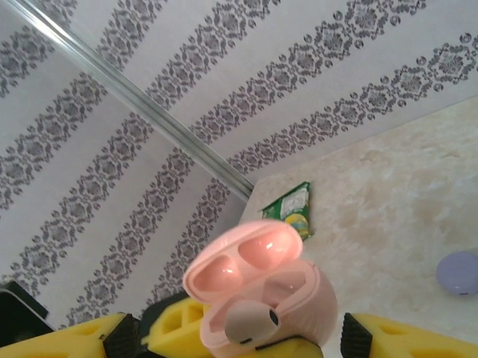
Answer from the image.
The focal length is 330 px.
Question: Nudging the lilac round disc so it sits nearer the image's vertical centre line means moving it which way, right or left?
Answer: left

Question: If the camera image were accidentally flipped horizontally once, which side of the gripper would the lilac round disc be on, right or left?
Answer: left

